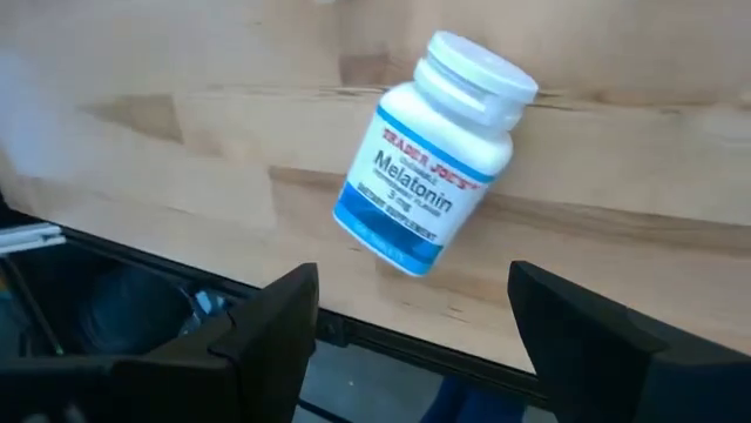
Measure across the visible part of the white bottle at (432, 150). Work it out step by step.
Real span: about 4.7 cm
Edge pixels: (375, 112), (489, 188)
Apparent span = sqrt((489 - 375)^2 + (188 - 112)^2) = 137 px
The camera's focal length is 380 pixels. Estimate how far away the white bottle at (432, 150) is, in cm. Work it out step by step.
Depth = focal length * real span / apparent span = 380 * 4.7 / 137 = 13.0 cm
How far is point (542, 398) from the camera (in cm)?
19.0
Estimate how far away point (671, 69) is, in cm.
11.9
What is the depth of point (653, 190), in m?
0.134
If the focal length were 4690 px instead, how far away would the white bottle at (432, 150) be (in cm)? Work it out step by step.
Depth = focal length * real span / apparent span = 4690 * 4.7 / 137 = 160.9 cm
